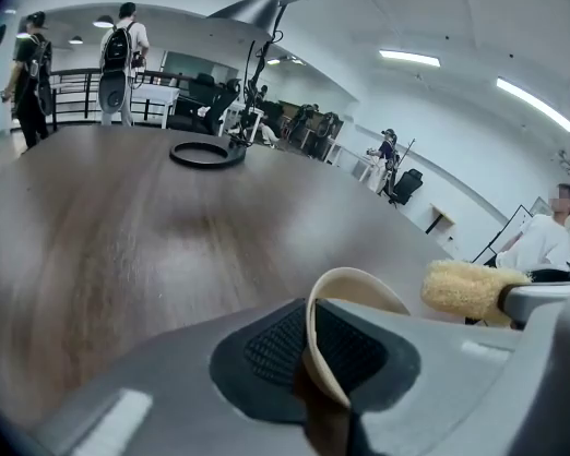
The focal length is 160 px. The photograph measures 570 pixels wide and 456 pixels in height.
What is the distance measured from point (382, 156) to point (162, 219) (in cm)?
333.6

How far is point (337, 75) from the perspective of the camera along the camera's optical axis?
290.5 centimetres

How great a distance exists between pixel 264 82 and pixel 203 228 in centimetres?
551.4

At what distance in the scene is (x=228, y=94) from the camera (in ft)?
5.125

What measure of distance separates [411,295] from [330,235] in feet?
0.549

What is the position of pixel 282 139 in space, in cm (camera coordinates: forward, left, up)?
(464.0, 13.4, 270.8)

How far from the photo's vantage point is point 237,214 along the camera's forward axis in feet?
0.749

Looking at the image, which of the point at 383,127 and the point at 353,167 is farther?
the point at 353,167

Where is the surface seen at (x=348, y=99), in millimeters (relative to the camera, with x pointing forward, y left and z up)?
(3823, -1787, 3806)

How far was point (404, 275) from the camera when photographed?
0.802ft

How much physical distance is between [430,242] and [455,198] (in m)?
3.336

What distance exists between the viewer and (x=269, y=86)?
3.896 m

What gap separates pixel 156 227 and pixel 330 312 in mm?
187

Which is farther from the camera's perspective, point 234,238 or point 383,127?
point 383,127

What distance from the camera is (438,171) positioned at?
94.03 inches

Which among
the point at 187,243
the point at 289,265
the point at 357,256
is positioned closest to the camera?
the point at 187,243

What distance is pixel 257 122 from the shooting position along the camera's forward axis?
3174 millimetres

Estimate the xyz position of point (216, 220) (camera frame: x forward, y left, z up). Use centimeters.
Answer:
(20.4, 8.6, 0.8)

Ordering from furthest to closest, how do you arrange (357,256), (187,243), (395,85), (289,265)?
1. (395,85)
2. (357,256)
3. (289,265)
4. (187,243)

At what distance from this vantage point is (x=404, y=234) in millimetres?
411

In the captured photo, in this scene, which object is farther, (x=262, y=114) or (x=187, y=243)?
(x=262, y=114)

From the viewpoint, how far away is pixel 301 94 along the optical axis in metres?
4.069

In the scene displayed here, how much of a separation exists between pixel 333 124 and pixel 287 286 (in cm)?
508.9
